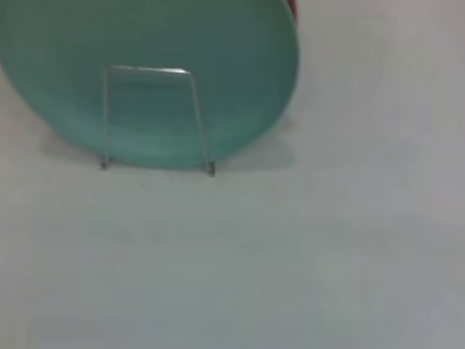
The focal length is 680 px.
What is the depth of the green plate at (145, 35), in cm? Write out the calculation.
Physical span ≈ 20.7 cm
Edges: (8, 76), (297, 76)
Span in the image = 297 − 8 = 289 px
Distance from the camera = focal length × physical span / span in the image = 680 × 20.7 / 289 = 48.7 cm
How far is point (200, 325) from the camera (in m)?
0.465
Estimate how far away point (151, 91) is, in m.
0.515
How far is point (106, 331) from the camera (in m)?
0.461
